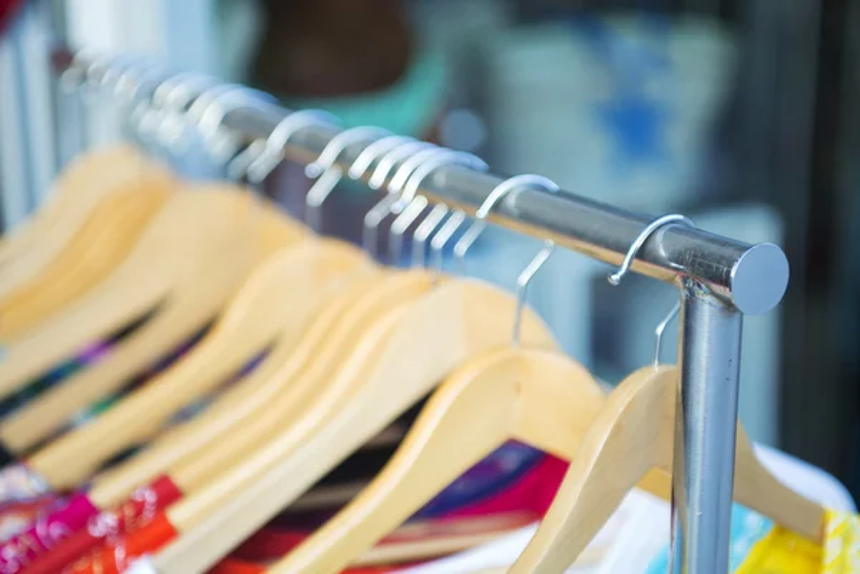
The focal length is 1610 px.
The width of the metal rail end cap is 3.6 cm.
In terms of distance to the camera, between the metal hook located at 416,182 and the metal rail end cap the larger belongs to the metal hook.
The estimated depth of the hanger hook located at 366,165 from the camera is 101.4 cm.
